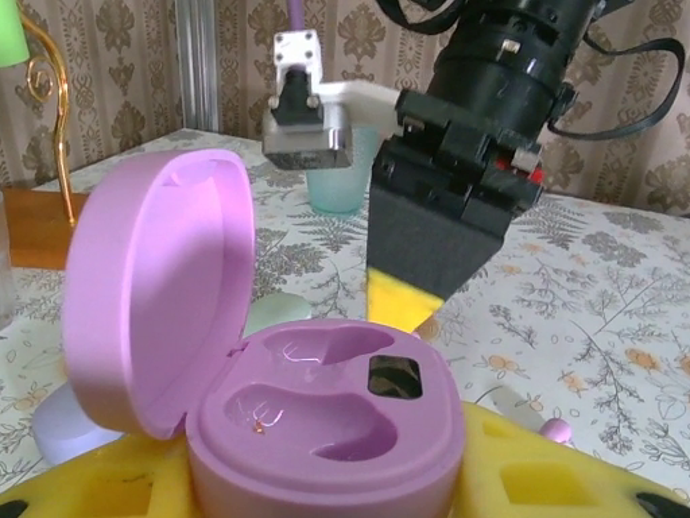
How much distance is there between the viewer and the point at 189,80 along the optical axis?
796 millimetres

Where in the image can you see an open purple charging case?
(322, 428)

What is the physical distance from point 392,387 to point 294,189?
1.804 ft

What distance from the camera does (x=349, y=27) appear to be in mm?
710

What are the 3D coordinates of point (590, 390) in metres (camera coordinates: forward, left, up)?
(0.349, -0.160, -0.085)

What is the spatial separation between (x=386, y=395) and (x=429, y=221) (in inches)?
5.75

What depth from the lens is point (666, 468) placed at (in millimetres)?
299

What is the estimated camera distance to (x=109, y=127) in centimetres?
67.9

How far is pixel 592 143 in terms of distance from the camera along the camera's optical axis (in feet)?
2.21

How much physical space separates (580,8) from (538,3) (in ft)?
0.07

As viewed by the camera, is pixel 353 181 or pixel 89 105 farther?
pixel 89 105

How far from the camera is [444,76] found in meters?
0.24

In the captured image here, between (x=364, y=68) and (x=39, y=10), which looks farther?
(x=364, y=68)

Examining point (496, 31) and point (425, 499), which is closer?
point (425, 499)

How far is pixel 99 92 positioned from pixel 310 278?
41.8 cm

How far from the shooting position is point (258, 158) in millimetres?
702

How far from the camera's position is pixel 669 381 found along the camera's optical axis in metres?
0.36

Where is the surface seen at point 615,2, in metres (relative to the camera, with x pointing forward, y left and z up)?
(0.256, -0.131, 0.125)
